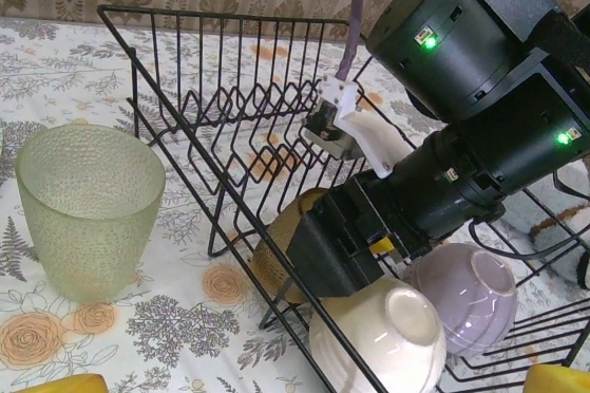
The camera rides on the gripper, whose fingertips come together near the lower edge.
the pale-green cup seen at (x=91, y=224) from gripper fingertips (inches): 6.9
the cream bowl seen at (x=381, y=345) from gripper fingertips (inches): 8.3
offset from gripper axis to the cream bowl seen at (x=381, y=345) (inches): 2.0 to the right, then 4.9 down
